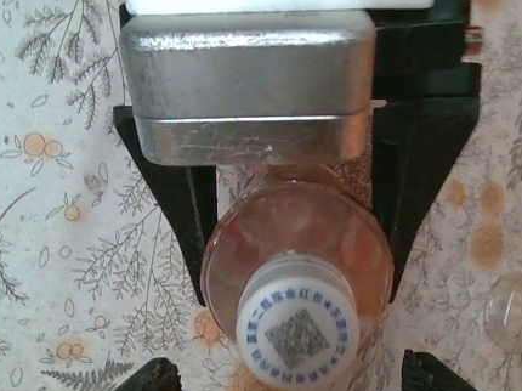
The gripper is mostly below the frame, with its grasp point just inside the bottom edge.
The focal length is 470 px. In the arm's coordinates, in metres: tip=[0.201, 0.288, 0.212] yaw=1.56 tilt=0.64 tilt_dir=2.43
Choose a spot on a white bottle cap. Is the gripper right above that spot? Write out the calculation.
White bottle cap: at (299, 338)
Going straight down, the gripper lands at: (259, 355)
Offset right in the image ≈ 0.008 m
Offset up in the image ≈ 0.004 m
Image right, in the arm's axes = (cos(yaw), sin(yaw)) = (cos(1.56), sin(1.56)) = (0.011, 1.000)
Image up, in the arm's axes = (-sin(yaw), cos(yaw)) = (-1.000, 0.011)
Move = offset right × image right + offset up × image up = 0.008 × (0.011, 1.000) + 0.004 × (-1.000, 0.011) = (-0.004, 0.008) m
Goal = tip + move = (0.201, 0.288) + (-0.004, 0.008) = (0.197, 0.296) m
Distance to move = √((-0.004)² + 0.008²) = 0.009 m
Lined up (within 0.02 m)? 0.009 < 0.02, so yes
